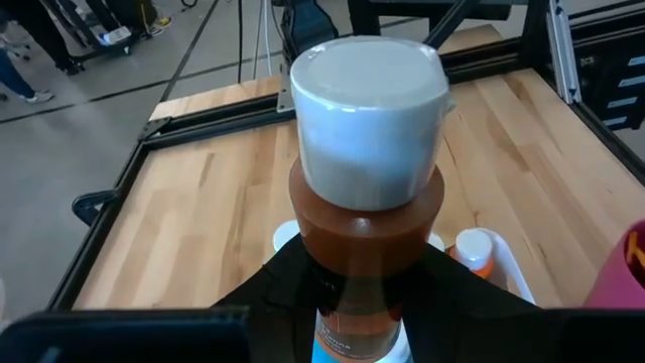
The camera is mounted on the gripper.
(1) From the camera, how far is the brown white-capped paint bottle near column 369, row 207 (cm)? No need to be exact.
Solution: That's 6 cm.
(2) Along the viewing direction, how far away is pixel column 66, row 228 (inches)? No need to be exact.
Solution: 74 in, roughly.
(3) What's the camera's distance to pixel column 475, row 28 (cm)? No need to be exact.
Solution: Looks like 65 cm.
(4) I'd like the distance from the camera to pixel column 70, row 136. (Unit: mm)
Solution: I'd estimate 2612 mm.
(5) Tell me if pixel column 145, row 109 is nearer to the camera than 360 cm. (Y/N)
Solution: Y
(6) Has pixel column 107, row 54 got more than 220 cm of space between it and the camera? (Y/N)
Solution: Y
